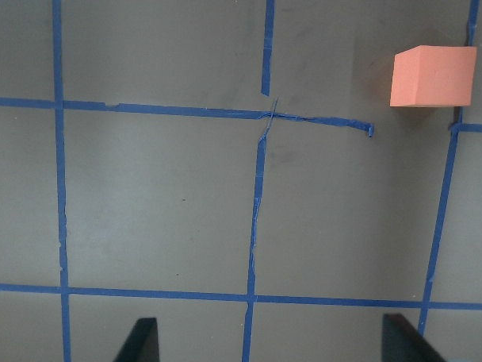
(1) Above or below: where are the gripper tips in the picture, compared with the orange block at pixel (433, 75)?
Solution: below
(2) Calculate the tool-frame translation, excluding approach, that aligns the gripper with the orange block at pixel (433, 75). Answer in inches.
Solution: right by 7, then up by 6
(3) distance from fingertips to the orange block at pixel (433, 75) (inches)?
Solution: 13
